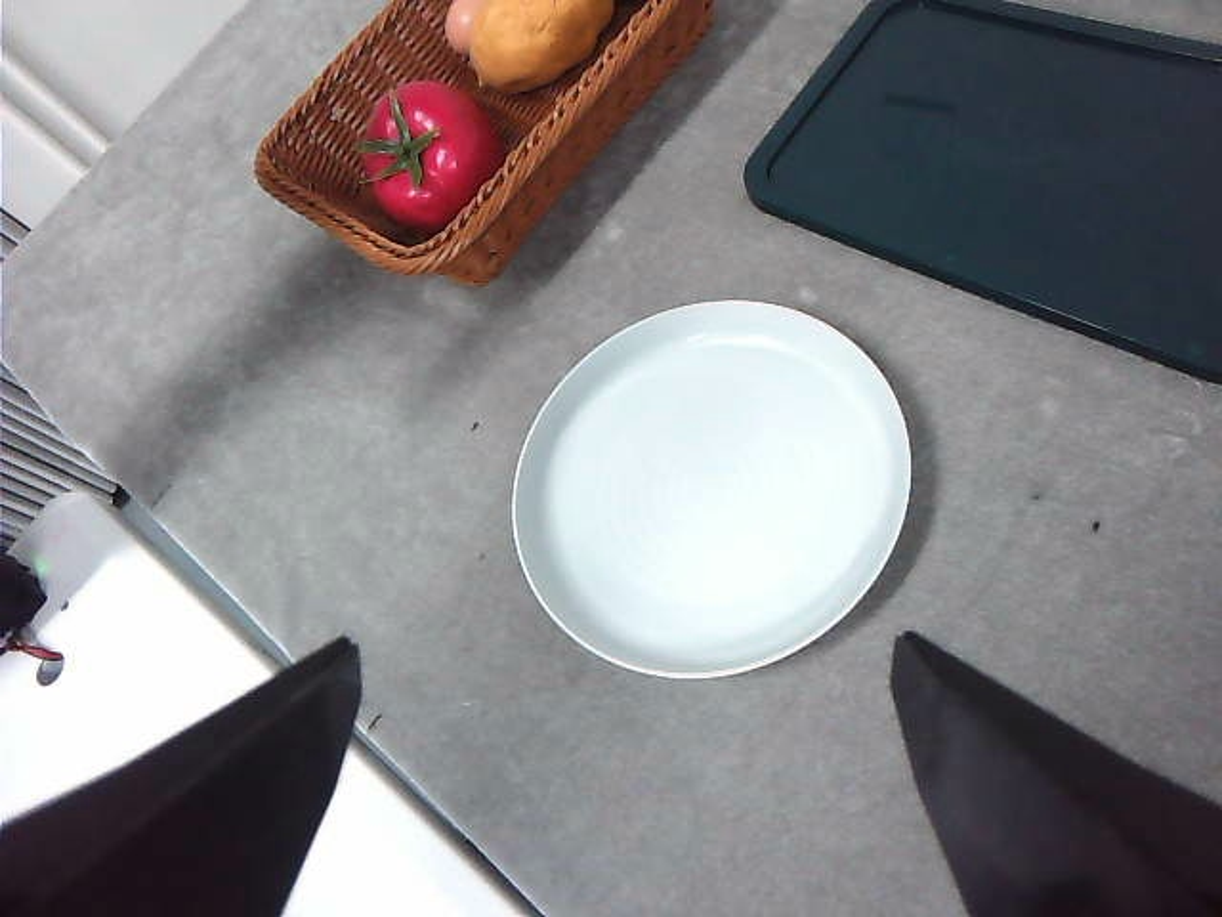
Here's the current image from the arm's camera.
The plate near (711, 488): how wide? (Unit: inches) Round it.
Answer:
Measured across, the plate near (711, 488) comes to 7 inches.
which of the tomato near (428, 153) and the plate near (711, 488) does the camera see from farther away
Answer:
Of the tomato near (428, 153) and the plate near (711, 488), the one with the larger depth is the tomato.
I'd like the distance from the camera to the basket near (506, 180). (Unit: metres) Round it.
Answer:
The estimated depth of the basket near (506, 180) from the camera is 0.45 metres.
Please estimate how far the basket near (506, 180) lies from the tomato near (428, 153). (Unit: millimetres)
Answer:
The Euclidean distance from the basket near (506, 180) to the tomato near (428, 153) measures 68 millimetres.
